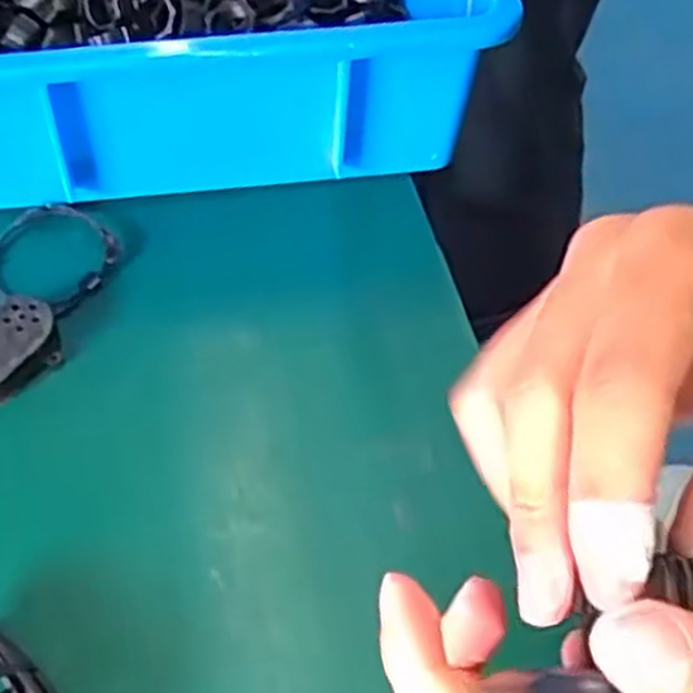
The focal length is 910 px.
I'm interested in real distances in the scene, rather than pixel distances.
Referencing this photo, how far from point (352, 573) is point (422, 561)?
0.027 meters

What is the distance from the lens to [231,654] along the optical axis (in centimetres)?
31.5

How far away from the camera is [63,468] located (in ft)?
1.153

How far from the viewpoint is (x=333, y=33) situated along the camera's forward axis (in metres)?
0.379

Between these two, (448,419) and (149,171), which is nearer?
(448,419)

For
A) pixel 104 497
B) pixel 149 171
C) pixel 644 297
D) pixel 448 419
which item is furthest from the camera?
pixel 149 171

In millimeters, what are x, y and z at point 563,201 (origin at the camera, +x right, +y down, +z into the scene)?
(226, -155, 993)

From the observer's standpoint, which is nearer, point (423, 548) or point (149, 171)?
point (423, 548)

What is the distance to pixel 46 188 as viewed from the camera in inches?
16.94

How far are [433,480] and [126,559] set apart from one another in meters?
0.122

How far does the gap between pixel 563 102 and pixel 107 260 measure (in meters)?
0.583

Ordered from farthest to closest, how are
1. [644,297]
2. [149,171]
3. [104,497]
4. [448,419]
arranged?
[149,171] → [448,419] → [104,497] → [644,297]

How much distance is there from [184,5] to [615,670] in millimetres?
407

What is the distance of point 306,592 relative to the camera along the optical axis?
33.0 cm

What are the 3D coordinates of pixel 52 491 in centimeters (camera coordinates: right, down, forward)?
(-11.4, 5.6, 34.6)

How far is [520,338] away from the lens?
0.226 m

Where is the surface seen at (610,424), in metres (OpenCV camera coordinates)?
(0.051, 0.015, 0.187)

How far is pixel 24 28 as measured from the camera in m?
0.438

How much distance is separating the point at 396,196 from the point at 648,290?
0.907 ft

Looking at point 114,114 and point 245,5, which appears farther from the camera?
point 245,5

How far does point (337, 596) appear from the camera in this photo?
33.1 centimetres

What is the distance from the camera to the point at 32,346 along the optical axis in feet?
1.220

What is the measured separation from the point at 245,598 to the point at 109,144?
0.710ft
